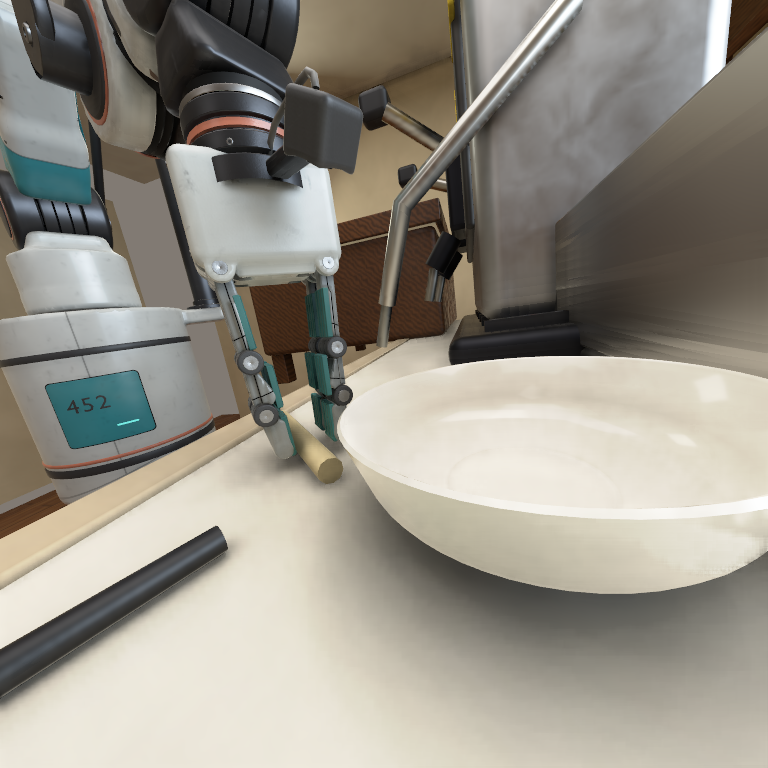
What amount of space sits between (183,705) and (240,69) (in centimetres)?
25.4

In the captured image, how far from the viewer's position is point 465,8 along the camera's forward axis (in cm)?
37.7

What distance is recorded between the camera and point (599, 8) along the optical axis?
332 mm

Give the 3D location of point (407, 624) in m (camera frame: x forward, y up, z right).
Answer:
(0.088, -0.073, 0.007)

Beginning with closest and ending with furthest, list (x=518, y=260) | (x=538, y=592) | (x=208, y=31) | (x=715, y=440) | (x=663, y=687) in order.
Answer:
1. (x=663, y=687)
2. (x=538, y=592)
3. (x=715, y=440)
4. (x=208, y=31)
5. (x=518, y=260)

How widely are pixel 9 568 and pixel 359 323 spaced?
3.103 ft

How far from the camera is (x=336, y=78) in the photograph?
2.046 metres

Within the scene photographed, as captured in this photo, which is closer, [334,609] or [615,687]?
[615,687]

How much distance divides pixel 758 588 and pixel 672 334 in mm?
148

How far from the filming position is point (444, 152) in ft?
1.258

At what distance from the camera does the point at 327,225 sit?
18.1 cm

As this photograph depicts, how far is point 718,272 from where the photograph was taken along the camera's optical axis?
144 millimetres

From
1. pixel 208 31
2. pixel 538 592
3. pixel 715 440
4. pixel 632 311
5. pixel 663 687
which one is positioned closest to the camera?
pixel 663 687

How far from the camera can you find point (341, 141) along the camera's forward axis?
12.1 centimetres

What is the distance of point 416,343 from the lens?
853 mm

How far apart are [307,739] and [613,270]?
329 millimetres

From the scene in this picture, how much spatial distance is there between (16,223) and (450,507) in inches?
30.54

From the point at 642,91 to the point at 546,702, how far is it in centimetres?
56.0

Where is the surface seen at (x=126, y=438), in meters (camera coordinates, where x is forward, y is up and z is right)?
(0.535, -0.100, -0.471)

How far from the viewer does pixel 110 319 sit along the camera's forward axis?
1.670 ft

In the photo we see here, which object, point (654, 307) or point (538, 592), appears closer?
point (538, 592)

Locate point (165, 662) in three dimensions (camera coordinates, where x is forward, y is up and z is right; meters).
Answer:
(0.088, -0.084, -0.066)

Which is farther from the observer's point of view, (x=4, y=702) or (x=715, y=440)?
(x=715, y=440)
